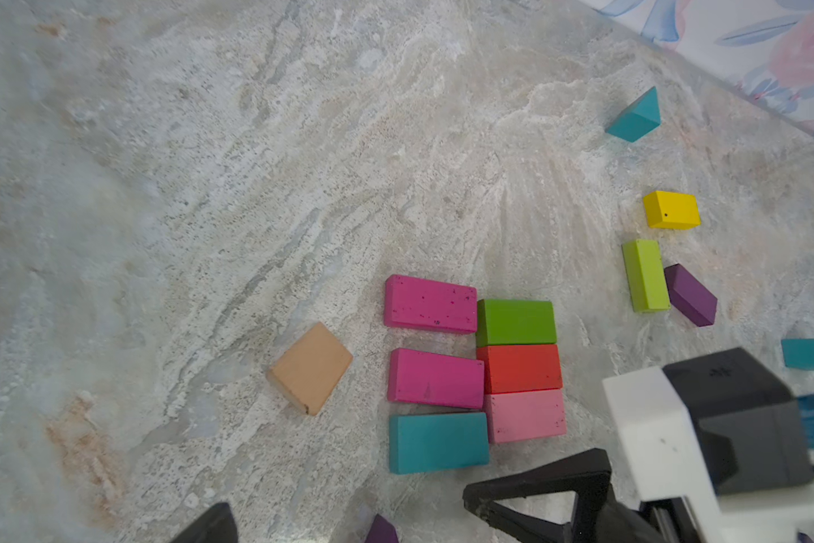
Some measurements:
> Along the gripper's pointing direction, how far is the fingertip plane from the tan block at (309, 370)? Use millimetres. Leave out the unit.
91
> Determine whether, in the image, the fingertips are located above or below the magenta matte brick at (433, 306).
Below
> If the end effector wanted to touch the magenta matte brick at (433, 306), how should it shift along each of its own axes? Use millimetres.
9 right, 23 down and 150 forward
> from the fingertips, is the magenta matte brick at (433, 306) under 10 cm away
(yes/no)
No
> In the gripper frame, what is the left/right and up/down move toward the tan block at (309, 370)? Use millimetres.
55 left and 25 down
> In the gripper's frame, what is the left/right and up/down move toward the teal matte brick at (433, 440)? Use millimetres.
8 right and 81 down
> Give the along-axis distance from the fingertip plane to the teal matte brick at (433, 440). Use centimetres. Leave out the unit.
10.2
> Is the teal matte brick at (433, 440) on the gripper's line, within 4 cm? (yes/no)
No
